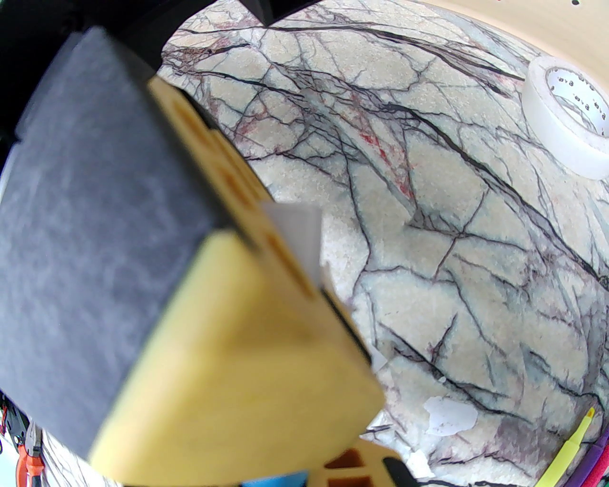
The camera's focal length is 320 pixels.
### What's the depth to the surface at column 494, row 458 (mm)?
117 mm.

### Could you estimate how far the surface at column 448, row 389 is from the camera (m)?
0.147 m.

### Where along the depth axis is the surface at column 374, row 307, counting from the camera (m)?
0.181 m.

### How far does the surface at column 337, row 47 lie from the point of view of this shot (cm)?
27.5 cm.

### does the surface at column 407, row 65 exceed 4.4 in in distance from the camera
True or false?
True.

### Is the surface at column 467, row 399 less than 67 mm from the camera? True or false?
False.

